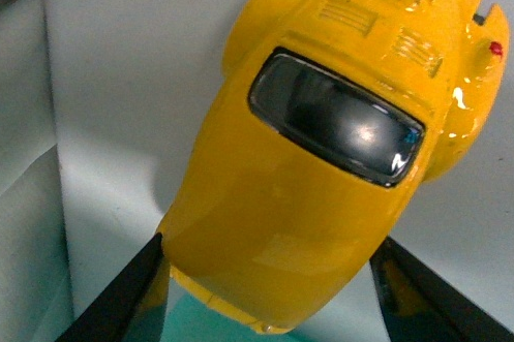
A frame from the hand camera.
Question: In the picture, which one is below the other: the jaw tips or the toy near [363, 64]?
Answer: The jaw tips.

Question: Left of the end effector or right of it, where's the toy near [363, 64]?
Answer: Right.

